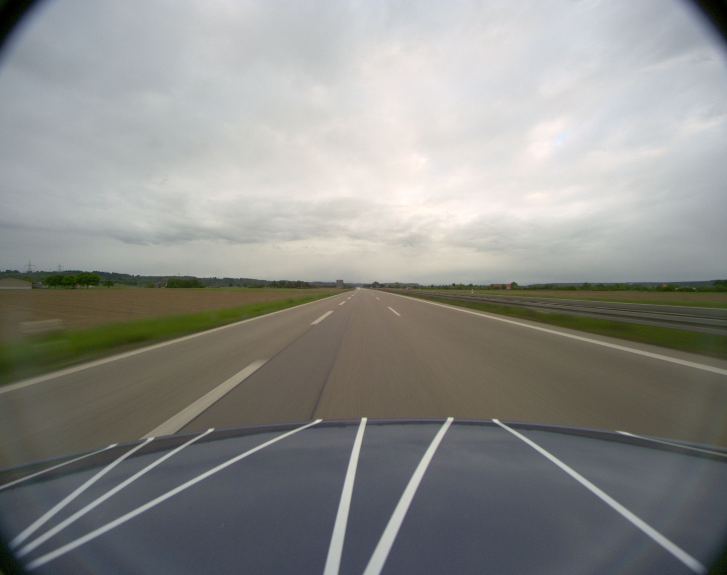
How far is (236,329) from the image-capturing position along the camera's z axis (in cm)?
1080

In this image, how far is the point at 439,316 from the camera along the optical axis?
13053 mm

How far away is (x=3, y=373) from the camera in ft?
15.7

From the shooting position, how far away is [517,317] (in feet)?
37.9

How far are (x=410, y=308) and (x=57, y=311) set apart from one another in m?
39.7

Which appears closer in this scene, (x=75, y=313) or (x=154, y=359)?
(x=154, y=359)

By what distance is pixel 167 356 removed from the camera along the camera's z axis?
657 cm

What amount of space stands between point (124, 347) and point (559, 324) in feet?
47.1

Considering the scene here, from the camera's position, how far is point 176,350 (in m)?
7.28

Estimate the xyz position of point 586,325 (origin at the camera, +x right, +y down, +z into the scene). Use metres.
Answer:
(7.84, 1.24, 9.04)

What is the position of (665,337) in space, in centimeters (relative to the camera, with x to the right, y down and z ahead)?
(820, 127, 698)

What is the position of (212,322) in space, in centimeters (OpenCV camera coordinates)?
(-705, 147, 1183)

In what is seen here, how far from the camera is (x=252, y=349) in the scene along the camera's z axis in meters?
7.23

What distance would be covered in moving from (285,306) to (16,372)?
16793mm

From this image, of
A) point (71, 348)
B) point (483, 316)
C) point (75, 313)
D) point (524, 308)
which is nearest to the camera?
point (71, 348)

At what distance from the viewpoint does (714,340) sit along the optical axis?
5226 mm

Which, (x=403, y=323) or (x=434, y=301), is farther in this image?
(x=434, y=301)

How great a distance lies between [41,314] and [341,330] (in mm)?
35446

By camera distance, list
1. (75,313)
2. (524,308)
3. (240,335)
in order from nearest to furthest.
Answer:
(240,335) < (524,308) < (75,313)

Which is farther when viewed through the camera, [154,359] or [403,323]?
[403,323]

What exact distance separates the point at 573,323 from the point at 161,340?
14.3 meters

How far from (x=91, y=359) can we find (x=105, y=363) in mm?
379

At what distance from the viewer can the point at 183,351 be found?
7212 mm
